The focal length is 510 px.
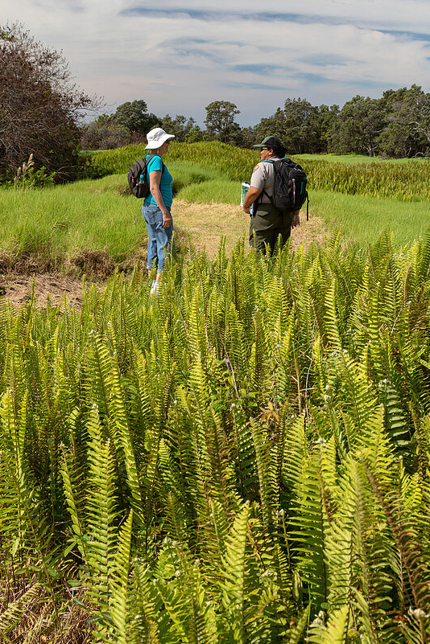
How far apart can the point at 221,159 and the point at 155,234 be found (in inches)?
614

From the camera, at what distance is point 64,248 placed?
8.18 m

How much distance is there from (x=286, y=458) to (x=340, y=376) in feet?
1.08

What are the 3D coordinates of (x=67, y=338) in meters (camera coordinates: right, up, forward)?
(-0.69, -0.07, 2.44)

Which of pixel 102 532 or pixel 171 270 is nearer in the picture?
pixel 102 532

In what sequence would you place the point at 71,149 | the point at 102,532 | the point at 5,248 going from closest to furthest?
the point at 102,532 < the point at 5,248 < the point at 71,149

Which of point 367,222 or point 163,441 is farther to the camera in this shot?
point 367,222

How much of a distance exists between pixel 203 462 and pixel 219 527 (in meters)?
0.27

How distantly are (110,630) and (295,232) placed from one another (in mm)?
10292

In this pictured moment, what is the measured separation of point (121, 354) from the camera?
2053 millimetres

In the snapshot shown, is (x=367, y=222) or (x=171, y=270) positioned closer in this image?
(x=171, y=270)

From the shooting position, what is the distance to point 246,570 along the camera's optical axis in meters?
0.83

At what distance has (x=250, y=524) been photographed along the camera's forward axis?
1.03 m

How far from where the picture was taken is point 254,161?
22.3 metres

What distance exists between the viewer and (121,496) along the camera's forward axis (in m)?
1.43

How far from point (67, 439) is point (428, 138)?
6177 centimetres

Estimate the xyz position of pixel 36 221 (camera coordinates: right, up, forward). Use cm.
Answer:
(-288, 164, 843)

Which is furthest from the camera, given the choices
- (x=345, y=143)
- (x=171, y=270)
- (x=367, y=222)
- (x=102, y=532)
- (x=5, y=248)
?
(x=345, y=143)

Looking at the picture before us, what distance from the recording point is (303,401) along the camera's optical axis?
5.54 feet

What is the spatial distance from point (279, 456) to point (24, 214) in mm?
8349

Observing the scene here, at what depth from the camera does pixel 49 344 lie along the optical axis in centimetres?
224

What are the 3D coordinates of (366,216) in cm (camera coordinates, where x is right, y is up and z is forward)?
(333, 232, 1098)

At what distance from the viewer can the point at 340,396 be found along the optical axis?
4.87 ft
